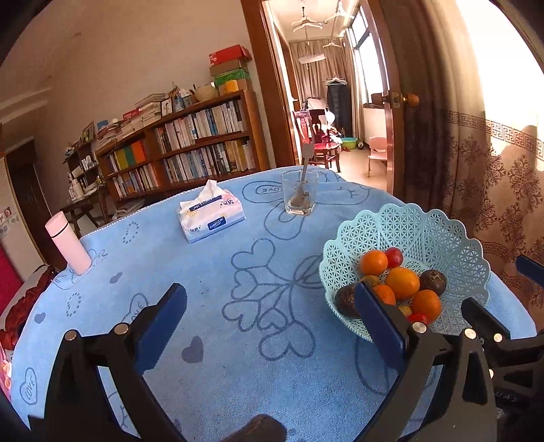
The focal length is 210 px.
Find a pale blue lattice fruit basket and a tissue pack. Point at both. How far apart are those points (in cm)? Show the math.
Pale blue lattice fruit basket: at (425, 224), depth ≈ 24.1 cm
Tissue pack: at (211, 218), depth ≈ 39.0 cm
Gap across the image ≈ 33.6 cm
Depth gap = 39.0 − 24.1 = 14.9 cm
Total distance = √(gap across the image² + depth gap²) = √(33.6² + 14.9²) = 36.8 cm
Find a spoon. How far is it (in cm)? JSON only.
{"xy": [300, 194], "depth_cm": 38.6}
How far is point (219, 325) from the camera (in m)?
0.231
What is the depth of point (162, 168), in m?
1.459
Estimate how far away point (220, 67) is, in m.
1.014
